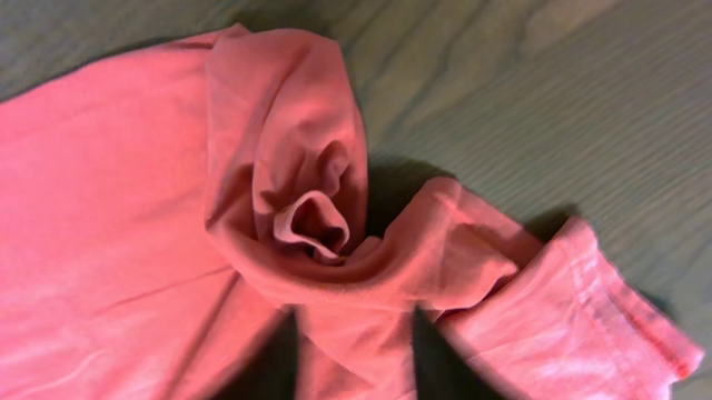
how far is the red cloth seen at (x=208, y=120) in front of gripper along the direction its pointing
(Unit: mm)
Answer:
108
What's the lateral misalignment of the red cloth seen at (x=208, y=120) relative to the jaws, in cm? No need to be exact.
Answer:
left 7
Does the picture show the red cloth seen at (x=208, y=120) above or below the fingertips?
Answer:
above
